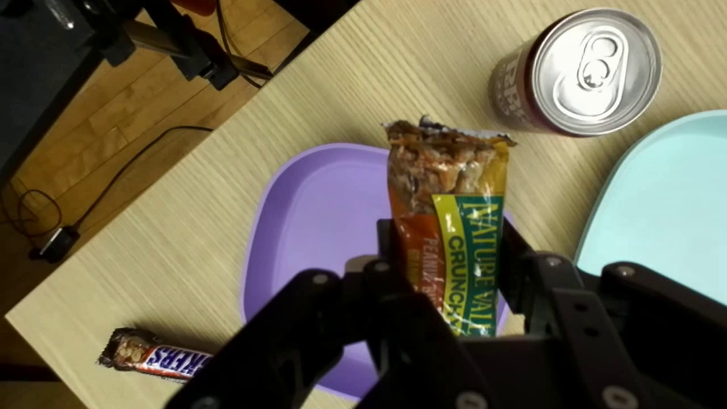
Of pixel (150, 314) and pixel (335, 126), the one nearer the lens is pixel (335, 126).
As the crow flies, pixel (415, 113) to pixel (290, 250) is 13.9 centimetres.
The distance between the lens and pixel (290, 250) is 32.2 centimetres.
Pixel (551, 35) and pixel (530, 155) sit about 12.0 centimetres from each other.
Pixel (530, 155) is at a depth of 28.9 centimetres.
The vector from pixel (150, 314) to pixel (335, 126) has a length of 22.2 centimetres.
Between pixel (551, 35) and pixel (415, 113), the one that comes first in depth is pixel (551, 35).
